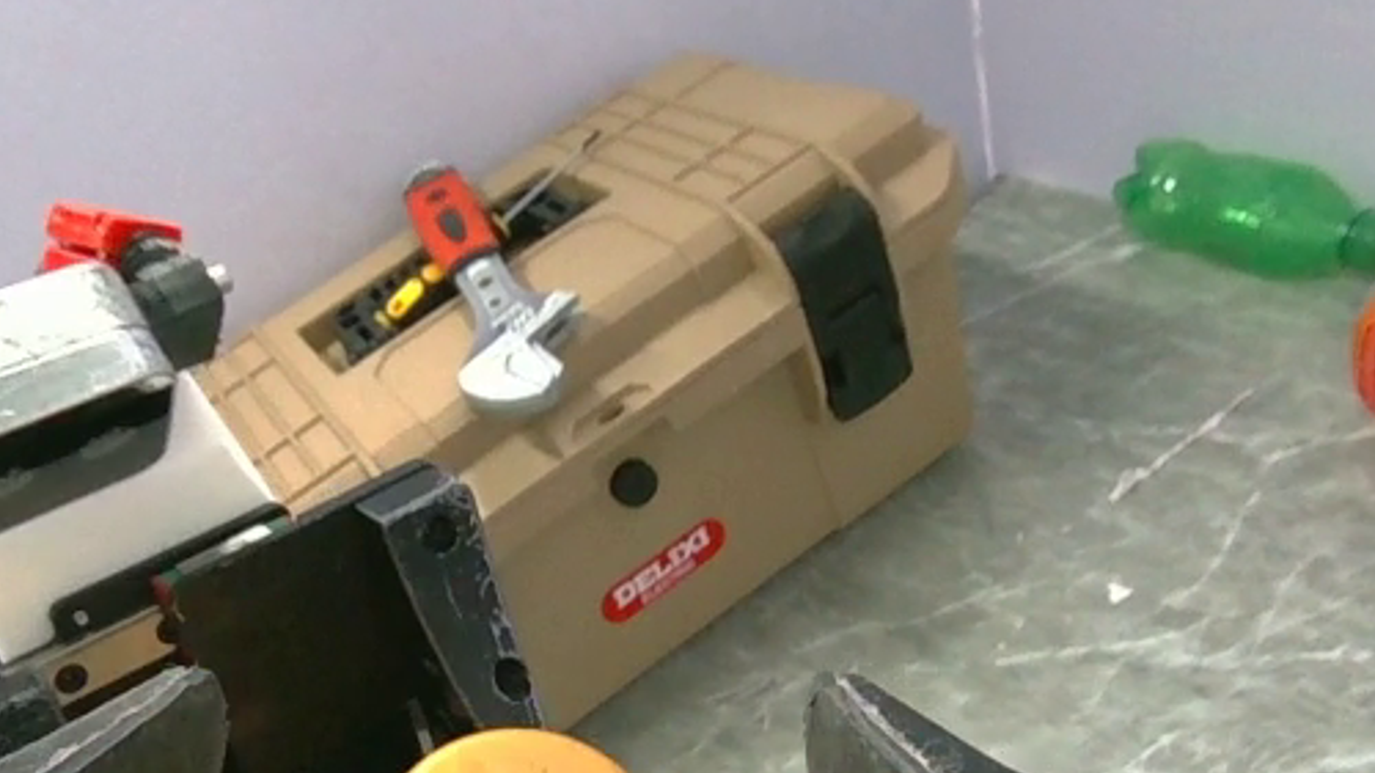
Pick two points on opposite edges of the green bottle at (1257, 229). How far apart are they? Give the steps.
Actual span ~ 6.3 cm
Edge pixels: (1249, 270), (1271, 159)
Apparent span = sqrt((1271 - 1249)**2 + (270 - 159)**2) = 113 px
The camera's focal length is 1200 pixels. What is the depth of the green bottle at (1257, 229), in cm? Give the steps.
Distance from the camera = focal length * actual span / apparent span = 1200 * 6.3 / 113 = 66.9 cm
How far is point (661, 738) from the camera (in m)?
0.631
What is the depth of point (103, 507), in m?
0.220
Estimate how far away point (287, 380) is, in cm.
60.0
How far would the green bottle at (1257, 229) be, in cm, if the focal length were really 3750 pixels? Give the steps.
Distance from the camera = focal length * actual span / apparent span = 3750 * 6.3 / 113 = 209.1 cm
